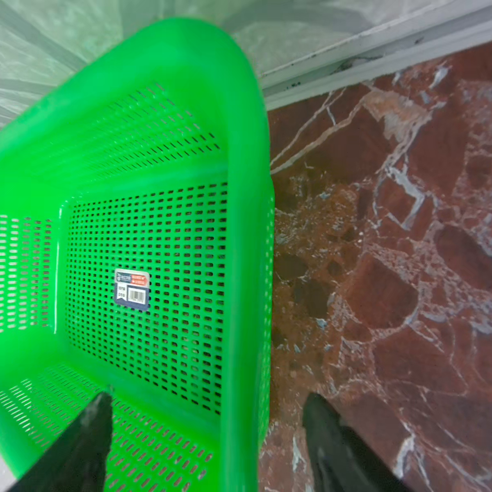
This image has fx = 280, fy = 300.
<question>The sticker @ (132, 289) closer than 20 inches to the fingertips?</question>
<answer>yes</answer>
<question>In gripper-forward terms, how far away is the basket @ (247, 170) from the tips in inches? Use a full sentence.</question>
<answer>Projected onto the approach axis, the distance from the fingertips to the basket @ (247, 170) comes to 1.6 inches.</answer>
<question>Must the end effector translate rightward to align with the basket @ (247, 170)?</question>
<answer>yes</answer>
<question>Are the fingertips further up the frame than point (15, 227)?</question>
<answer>No.</answer>
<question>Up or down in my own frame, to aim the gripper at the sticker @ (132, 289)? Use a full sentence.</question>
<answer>To aim directly at the sticker @ (132, 289), the end effector must shift, in its own frame, down.</answer>
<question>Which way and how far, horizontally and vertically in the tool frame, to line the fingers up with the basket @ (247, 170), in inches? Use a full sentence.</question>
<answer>To center the basket @ (247, 170) on the tool axis, the gripper moves 0.7 inches right and 2.6 inches up.</answer>
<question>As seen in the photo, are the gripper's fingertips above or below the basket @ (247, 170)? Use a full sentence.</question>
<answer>The gripper's fingertips appear below the basket @ (247, 170) in the photo.</answer>
